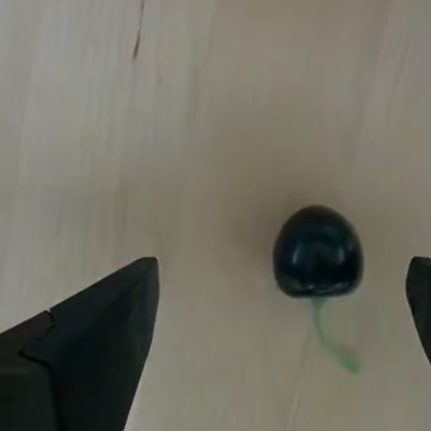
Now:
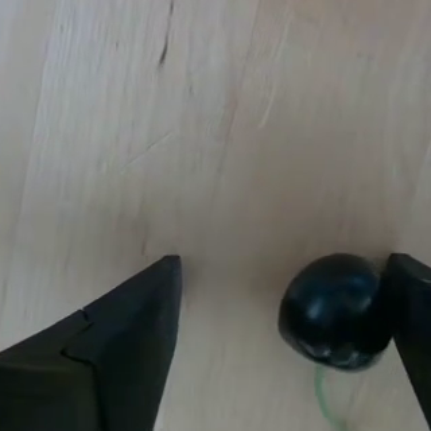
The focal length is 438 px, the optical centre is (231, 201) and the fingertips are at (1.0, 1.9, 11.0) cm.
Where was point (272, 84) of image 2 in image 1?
[230, 71]
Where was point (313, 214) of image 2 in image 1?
[271, 177]
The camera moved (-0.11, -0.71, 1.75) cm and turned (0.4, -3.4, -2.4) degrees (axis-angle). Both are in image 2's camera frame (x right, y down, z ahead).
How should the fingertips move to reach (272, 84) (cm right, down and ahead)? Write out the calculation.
In image 1: (230, 71)
Lens distortion: small
Without the rotation = (230, 71) rotated by (-0.4, 3.4, 2.4) degrees = (261, 75)
Shift in x = 261 - 272 = -11 px
Pixels from centre = 261 - 231 = 30 px
Depth = (focal length * move right - pixels from centre * move ahead) / shift = (438 * (-0.11) - 30 * 1.75) / (-11) = (-48.18 - 52.5) / (-11) = -100.68 / (-11) = 9.2 cm
Right of the camera = (x - centre x) * depth / focal length = (272 - 231) * 9.2 / 438 = 0.9 cm
Down from the camera = (y - centre y) * depth / focal length = (84 - 201) * 9.2 / 438 = -2.5 cm
Offset = (right, down, depth) - fingertips = (0.9, -2.5, 9.2) - (1.0, 1.9, 11.0) = (-0.1, -4.4, -1.8) cm
Would closing now pinch that exact spot? no
